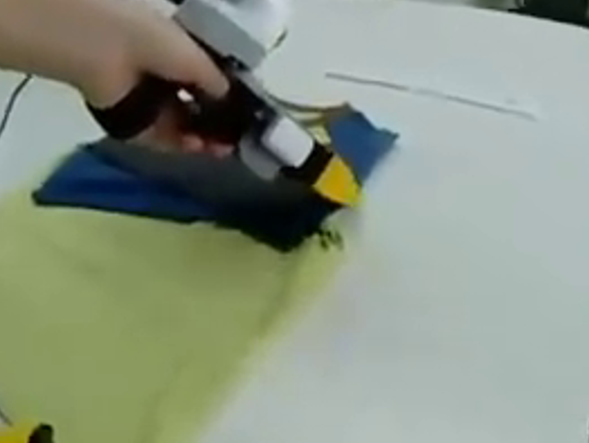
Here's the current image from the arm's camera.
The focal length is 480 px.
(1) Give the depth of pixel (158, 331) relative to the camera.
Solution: 28.8 cm.
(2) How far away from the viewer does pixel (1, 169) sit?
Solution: 51.5 cm.
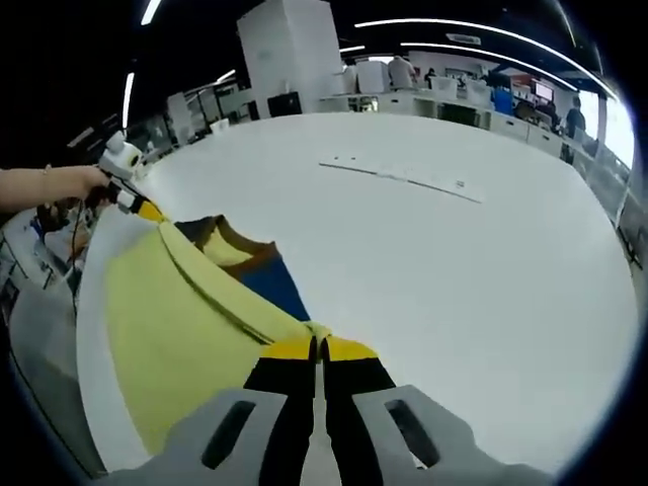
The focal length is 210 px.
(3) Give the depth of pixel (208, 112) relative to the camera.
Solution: 459.5 cm.
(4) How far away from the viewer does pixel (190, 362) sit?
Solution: 12.1 cm.
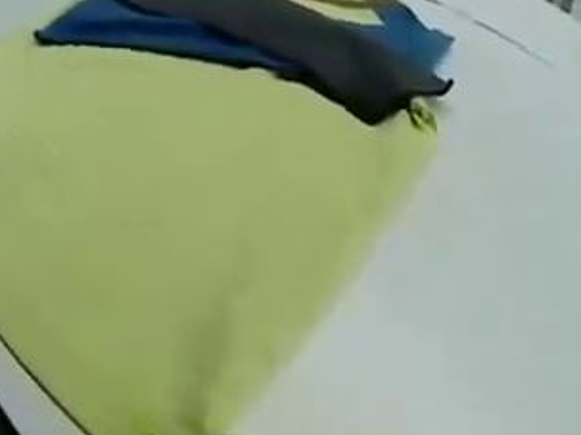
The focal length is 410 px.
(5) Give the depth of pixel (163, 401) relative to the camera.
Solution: 11.6 cm.
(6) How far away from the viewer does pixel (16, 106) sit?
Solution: 21.4 cm.
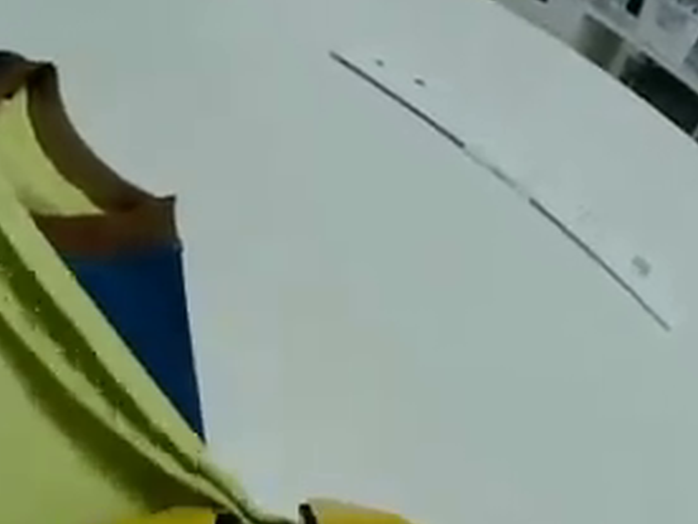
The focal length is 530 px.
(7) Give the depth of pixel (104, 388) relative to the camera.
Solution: 12.6 cm.
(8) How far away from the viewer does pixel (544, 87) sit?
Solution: 52.1 cm.
